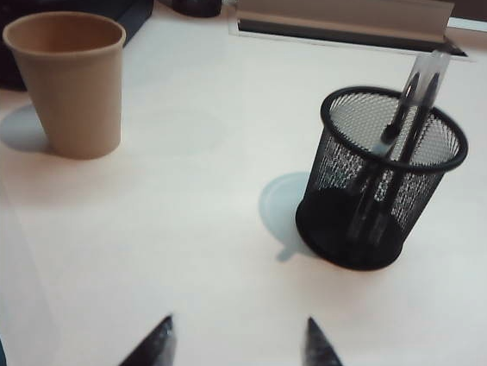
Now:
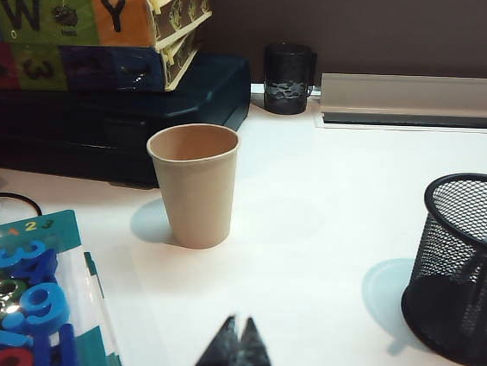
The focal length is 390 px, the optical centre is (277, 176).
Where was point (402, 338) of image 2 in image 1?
[292, 246]
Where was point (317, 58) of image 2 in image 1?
out of view
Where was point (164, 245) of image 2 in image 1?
[39, 155]
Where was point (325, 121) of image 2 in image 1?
[240, 28]
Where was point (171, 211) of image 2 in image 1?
[43, 114]
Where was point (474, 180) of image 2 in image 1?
[373, 94]
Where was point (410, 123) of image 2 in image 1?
[328, 38]
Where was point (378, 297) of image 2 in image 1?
[275, 209]
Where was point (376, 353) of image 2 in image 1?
[265, 261]
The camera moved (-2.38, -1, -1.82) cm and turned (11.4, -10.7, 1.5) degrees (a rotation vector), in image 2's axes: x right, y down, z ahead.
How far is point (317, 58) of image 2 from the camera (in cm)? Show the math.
Match in image 1: out of view, so can't triangulate
Estimated depth: about 68.7 cm
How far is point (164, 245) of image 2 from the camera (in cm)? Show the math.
Match in image 1: (39, 155)
Lens distortion: small
With the camera's turn undone = (39, 155) rotated by (-11.4, 10.7, -1.5) degrees = (129, 237)
Disparity in x = 129 - 164 = -35 px
Pixels from centre = 129 - 277 = -148 px
Depth = (focal length * move right - pixels from centre * move ahead) / disparity = (390 * (-2.38) - (-148) * (-1.82)) / (-35) = (-928.2 - 269.36) / (-35) = -1197.56 / (-35) = 34.2 cm
